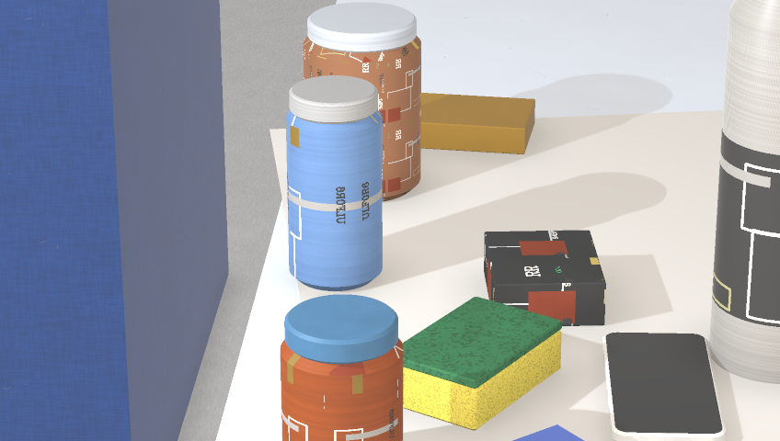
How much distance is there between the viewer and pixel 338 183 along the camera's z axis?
1.506m

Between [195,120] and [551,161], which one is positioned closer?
[551,161]

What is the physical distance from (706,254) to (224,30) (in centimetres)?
295.8

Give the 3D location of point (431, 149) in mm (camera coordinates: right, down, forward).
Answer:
(34, -57, 1796)

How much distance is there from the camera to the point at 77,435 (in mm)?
2535

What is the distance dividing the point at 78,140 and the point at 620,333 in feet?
3.489

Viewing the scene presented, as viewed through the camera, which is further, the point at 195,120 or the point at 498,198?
the point at 195,120

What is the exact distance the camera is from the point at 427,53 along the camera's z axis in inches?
79.51

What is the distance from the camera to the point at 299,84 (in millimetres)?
1524

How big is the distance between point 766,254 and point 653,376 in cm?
10.5

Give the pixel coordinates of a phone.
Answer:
[661, 388]

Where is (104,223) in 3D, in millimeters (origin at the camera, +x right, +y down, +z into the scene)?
(-312, 4, 2430)

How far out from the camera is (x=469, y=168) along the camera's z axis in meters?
1.756

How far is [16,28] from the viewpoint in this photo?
7.702 ft

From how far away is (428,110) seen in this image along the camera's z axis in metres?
1.814

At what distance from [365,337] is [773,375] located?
12.10 inches

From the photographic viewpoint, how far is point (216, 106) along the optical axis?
10.483 feet

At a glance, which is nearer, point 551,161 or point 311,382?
point 311,382
